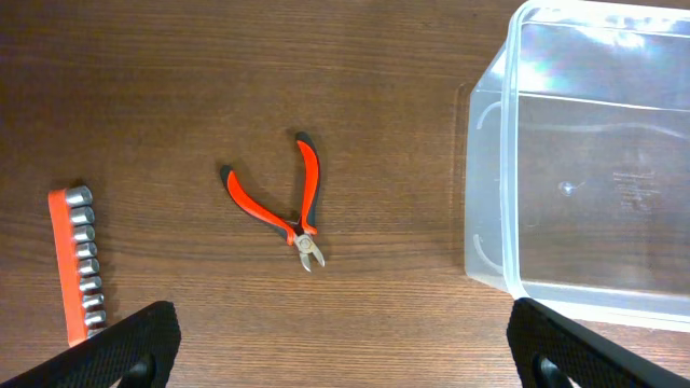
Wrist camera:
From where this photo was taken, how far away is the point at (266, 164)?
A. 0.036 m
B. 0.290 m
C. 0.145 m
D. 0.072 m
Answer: B
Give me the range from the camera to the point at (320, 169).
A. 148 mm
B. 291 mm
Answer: B
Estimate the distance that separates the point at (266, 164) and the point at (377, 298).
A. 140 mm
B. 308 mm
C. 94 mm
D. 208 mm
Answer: A
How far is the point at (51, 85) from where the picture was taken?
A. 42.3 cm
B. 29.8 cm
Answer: B
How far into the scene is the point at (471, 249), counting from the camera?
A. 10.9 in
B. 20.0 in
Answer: A
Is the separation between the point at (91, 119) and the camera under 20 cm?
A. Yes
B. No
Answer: B
